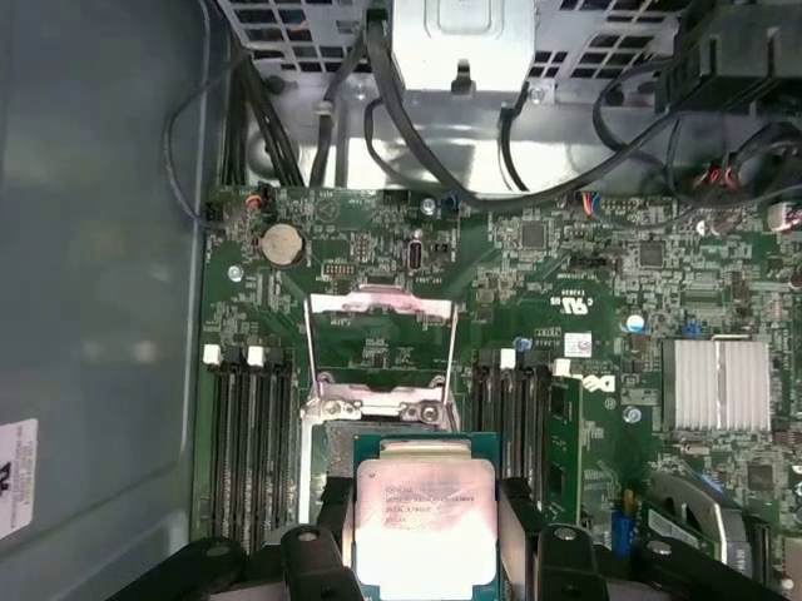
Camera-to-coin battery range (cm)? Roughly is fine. 24 centimetres.
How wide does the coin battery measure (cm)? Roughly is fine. 2 centimetres.
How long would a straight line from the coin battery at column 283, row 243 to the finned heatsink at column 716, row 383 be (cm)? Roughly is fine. 21 centimetres.
